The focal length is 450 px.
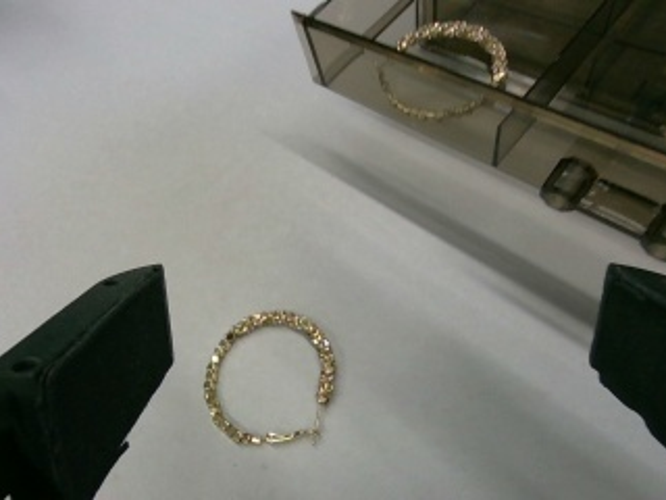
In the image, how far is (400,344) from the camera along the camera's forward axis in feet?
0.476

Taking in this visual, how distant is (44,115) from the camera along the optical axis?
0.251 metres

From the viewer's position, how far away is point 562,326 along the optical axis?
13.9 cm

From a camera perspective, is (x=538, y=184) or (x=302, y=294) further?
(x=302, y=294)

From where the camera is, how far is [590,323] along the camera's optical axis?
0.138 m

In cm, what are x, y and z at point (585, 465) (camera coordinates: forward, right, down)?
(11.9, 6.7, 5.7)

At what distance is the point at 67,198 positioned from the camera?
0.691ft

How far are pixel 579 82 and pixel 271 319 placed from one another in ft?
0.486

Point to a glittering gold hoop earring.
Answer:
(271, 378)

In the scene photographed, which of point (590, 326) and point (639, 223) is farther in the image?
point (590, 326)

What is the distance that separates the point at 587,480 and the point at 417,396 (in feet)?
0.158

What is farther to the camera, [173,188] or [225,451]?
[173,188]

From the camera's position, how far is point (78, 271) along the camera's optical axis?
186 mm

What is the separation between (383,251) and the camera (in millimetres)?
165

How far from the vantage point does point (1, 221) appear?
210 mm

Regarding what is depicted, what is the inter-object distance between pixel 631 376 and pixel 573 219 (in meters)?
0.091

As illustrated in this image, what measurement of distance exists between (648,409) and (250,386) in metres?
0.108

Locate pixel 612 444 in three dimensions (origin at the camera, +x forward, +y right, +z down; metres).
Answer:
(0.120, 0.075, 0.052)
